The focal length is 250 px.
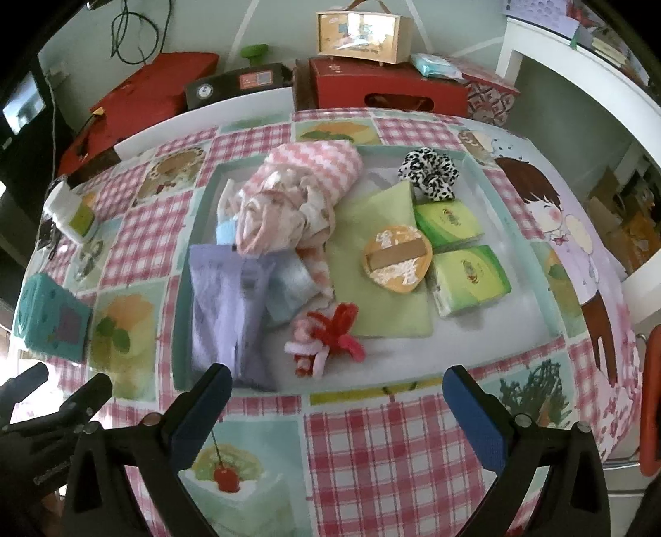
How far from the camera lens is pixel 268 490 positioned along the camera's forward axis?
128mm

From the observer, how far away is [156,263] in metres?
0.21

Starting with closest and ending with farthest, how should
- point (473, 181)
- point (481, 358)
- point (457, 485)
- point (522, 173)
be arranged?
point (457, 485)
point (481, 358)
point (473, 181)
point (522, 173)

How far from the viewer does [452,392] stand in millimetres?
94

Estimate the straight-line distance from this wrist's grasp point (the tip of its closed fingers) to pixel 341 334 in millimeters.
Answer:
31

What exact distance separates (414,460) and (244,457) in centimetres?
11.6

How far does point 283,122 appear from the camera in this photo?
1.037 feet

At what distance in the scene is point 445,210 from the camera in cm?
19.9

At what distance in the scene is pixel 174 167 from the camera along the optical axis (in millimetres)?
287

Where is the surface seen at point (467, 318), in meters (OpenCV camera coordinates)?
(0.105, 0.022, 0.181)

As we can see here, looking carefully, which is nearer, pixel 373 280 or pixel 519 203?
pixel 373 280

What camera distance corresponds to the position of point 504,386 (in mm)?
155

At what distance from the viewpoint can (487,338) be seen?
173mm

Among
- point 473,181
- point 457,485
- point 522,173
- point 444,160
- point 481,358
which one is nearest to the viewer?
point 457,485

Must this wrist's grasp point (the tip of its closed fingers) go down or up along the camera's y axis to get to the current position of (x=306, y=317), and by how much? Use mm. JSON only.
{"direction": "up", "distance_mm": 20}

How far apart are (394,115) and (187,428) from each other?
17.51 inches

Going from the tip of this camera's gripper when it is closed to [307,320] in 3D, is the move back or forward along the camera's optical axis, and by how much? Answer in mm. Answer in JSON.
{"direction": "forward", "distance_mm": 29}

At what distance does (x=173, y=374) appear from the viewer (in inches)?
5.34

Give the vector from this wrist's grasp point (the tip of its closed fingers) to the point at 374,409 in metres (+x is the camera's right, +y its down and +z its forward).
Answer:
(0.025, 0.042, 0.027)

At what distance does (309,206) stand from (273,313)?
0.08 meters

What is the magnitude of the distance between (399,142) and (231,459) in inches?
15.24

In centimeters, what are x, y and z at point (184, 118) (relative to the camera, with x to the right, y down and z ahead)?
(-28.0, -32.2, 32.9)

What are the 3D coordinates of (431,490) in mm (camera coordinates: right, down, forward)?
(66, 137, 125)

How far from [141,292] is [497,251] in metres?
0.35

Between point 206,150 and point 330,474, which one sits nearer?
point 330,474

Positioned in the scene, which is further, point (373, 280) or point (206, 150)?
point (206, 150)

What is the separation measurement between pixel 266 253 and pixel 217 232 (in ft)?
0.17
